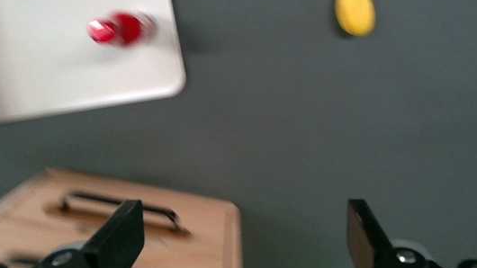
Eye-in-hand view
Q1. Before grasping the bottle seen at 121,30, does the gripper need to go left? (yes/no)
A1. yes

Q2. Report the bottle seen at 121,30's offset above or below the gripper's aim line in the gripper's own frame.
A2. up: 0.088m

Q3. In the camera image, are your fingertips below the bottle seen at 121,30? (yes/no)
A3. yes

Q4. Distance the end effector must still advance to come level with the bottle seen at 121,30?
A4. 0.283m

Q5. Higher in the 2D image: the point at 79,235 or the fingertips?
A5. the fingertips

